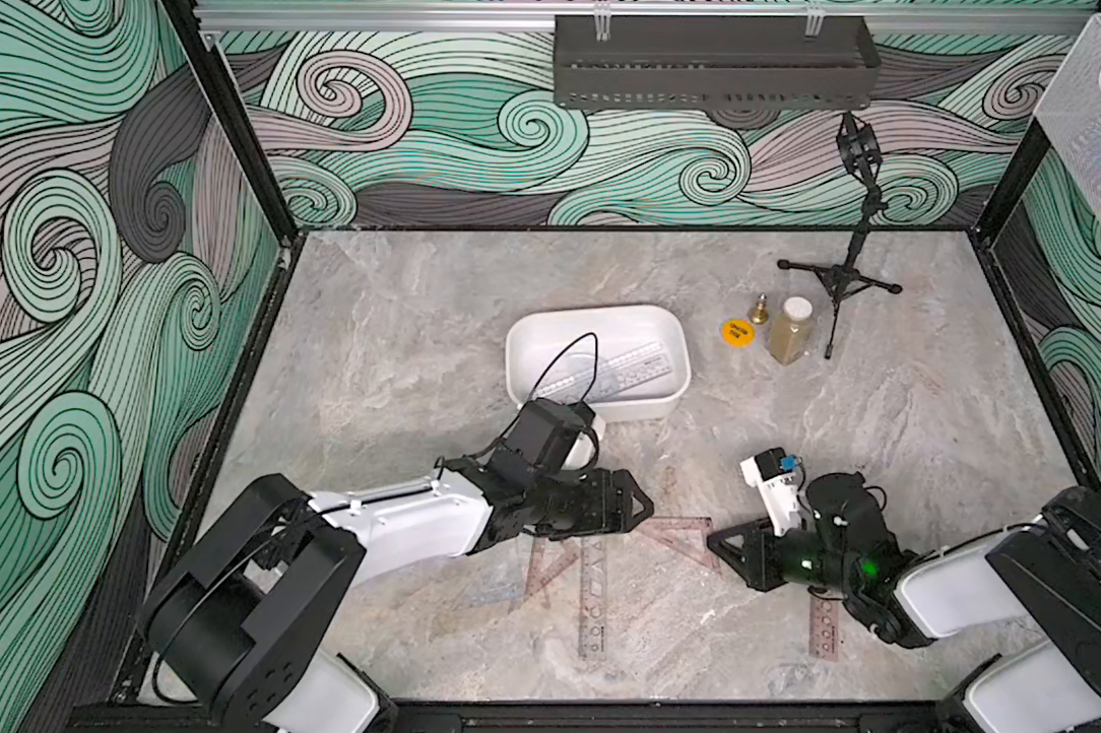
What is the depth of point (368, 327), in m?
1.11
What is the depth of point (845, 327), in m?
1.11
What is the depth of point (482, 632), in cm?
82.8
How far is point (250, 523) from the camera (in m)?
0.47
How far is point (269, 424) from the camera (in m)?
1.00
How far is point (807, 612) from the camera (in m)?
0.84
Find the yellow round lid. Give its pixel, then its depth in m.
(734, 332), 1.099 m
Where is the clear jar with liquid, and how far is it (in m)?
(790, 334), 1.005 m
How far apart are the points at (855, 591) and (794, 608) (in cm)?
15.0
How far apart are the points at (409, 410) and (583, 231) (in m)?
0.42
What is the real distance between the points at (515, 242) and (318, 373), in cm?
36.9
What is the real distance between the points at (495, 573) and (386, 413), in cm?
28.2
